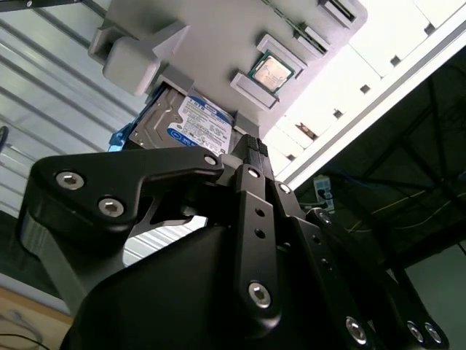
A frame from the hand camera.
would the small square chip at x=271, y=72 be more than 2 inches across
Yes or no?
No

